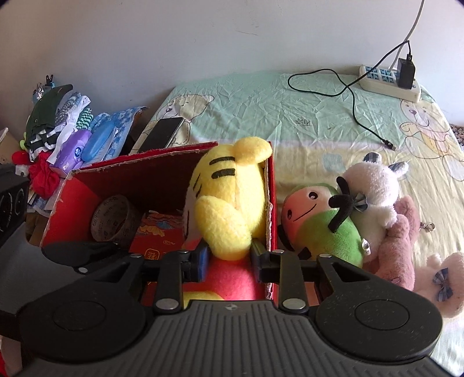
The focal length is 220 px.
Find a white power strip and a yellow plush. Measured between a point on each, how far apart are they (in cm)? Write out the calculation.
White power strip: at (380, 80), depth ≈ 38.4 cm
Yellow plush: at (228, 178), depth ≈ 14.9 cm
Gap in the image plane ≈ 44.2 cm
Depth gap = 38.4 − 14.9 = 23.5 cm
Total distance = √(gap in the image plane² + depth gap²) = √(44.2² + 23.5²) = 50.1 cm
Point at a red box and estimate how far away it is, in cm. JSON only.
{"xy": [153, 179], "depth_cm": 26.0}
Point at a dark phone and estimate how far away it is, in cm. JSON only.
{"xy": [161, 135], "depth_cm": 45.4}
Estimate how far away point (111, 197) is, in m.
0.308
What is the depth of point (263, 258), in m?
0.103
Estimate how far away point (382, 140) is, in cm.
32.1
